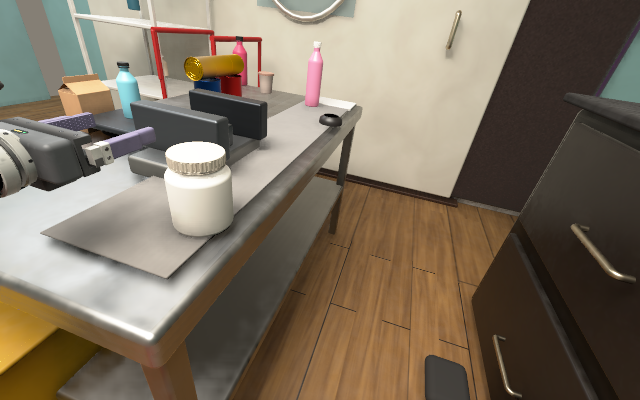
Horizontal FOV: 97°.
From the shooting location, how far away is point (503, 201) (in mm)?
2100

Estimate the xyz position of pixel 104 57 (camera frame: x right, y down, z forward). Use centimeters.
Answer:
(-192.5, -127.3, 253.0)

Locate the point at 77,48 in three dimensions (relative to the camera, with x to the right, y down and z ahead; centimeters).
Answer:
(-229.5, -143.4, 268.0)

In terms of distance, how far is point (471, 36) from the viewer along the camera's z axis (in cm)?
169.0

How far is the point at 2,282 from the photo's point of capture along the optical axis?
0.338 meters

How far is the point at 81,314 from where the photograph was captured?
1.030 ft

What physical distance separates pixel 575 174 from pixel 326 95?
1618 mm

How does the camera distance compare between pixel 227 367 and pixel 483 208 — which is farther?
pixel 483 208

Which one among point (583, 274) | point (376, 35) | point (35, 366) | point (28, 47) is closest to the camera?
point (35, 366)

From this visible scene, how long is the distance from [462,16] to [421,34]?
0.762 feet

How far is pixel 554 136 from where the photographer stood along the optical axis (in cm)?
181.6

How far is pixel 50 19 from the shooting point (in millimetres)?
2619

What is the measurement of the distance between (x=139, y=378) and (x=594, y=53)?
2474 millimetres

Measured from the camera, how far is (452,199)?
2234 millimetres

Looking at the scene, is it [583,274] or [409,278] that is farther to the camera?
[409,278]

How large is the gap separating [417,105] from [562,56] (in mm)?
809

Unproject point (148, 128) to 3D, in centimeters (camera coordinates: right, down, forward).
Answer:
(-23.9, -10.0, 39.5)

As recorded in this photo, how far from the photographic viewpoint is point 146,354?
0.305 meters

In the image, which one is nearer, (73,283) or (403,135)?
(73,283)

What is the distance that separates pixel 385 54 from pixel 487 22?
58.8 centimetres

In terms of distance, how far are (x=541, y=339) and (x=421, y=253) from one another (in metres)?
0.884

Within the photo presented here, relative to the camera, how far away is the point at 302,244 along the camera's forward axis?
43.02 inches

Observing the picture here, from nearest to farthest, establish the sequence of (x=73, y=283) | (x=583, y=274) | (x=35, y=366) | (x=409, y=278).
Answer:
(x=73, y=283) < (x=35, y=366) < (x=583, y=274) < (x=409, y=278)
